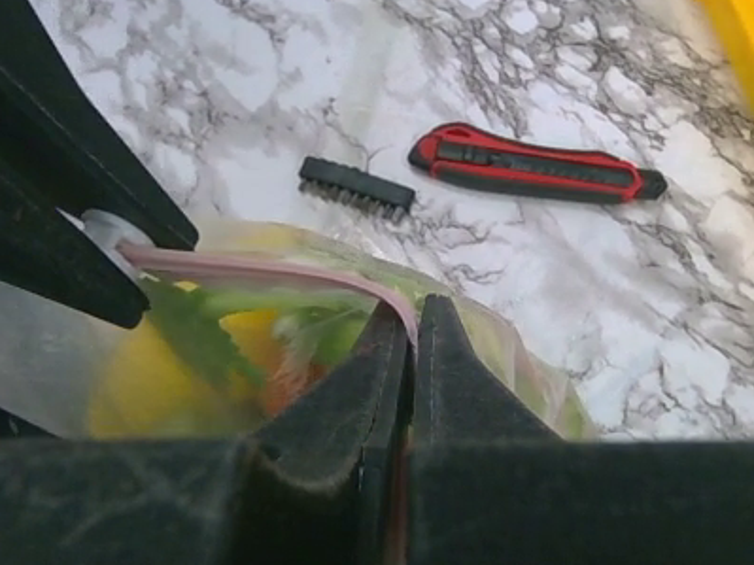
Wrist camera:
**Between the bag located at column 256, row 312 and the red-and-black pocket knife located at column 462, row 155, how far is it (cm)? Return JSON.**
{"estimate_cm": 32.4}

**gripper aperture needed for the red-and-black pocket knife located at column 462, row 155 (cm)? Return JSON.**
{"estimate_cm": 3.2}

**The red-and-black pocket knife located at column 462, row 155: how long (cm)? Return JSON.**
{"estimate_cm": 15.8}

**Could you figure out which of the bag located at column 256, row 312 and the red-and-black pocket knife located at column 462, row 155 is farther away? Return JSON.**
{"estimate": "red-and-black pocket knife"}

